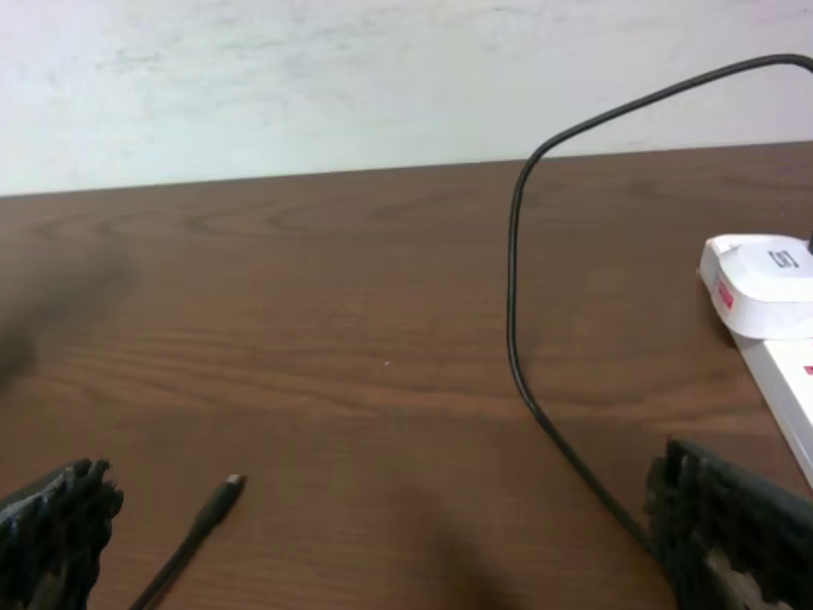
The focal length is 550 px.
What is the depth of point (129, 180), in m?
0.664
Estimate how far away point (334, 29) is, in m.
0.515
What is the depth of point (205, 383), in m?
0.358
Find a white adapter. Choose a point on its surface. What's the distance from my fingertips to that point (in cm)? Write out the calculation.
Where the fingertips would meet: pixel (364, 504), depth ~ 9.5 cm
White adapter: pixel (786, 295), depth ~ 26.2 cm
Ahead = object depth - fingertip depth = 26.2 - 9.5 = 16.7 cm
Right of the fingertips ~ 20.3 cm
Down from the fingertips ~ -3.8 cm
Total distance = sqrt(ahead**2 + right**2 + down**2) = sqrt(16.7**2 + 20.3**2 + (-3.8)**2) = 26.6 cm
